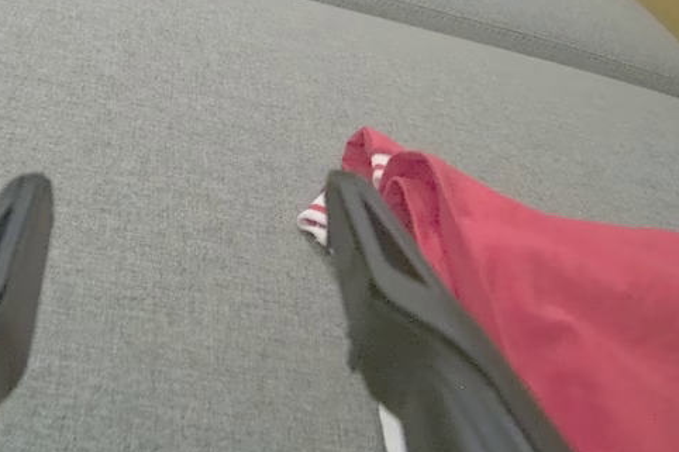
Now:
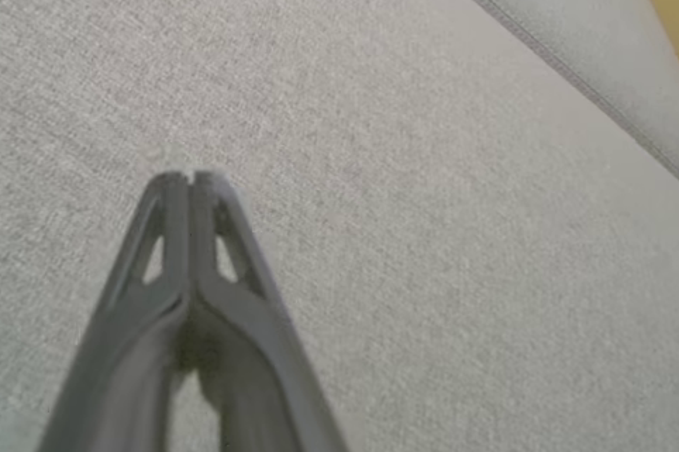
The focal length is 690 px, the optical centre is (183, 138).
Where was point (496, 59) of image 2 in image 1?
[364, 58]
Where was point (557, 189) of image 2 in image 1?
[451, 153]
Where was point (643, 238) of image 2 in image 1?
[566, 160]
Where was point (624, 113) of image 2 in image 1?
[556, 38]
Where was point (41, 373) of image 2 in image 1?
out of view
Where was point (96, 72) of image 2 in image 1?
out of view
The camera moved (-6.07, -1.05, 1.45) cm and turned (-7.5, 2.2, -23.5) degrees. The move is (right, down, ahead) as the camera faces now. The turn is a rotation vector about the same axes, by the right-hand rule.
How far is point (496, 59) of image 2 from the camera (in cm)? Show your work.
Same point in image 1: (364, 58)
Lens distortion: small
With the camera's turn undone = (364, 58) rotated by (7.5, -2.2, 23.5) degrees = (375, 43)
Shift in x = 375 - 496 = -121 px
Pixels from centre = 375 - 183 = 192 px
Depth = (focal length * move right - pixels from centre * move ahead) / shift = (690 * (-6.07) - 192 * 1.45) / (-121) = (-4188.3 - 278.4) / (-121) = -4466.7 / (-121) = 36.9 cm
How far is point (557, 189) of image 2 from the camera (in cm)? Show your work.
Same point in image 1: (451, 153)
Lens distortion: small
With the camera's turn undone = (451, 153) rotated by (7.5, -2.2, 23.5) degrees = (411, 164)
Shift in x = 411 - 557 = -146 px
Pixels from centre = 411 - 183 = 228 px
Depth = (focal length * move right - pixels from centre * move ahead) / shift = (690 * (-6.07) - 228 * 1.45) / (-146) = (-4188.3 - 330.6) / (-146) = -4518.9 / (-146) = 31.0 cm
